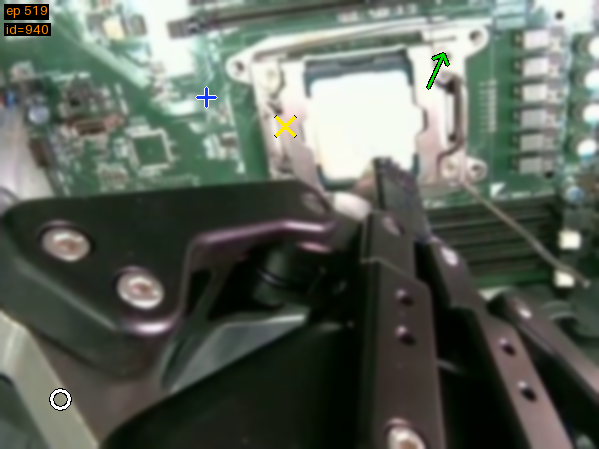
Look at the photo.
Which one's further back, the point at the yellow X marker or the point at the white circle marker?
the point at the yellow X marker
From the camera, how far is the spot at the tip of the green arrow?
19.7 cm
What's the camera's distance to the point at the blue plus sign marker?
21.8 cm
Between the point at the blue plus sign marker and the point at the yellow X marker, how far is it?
3.5 cm
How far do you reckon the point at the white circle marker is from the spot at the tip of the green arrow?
17.6 cm
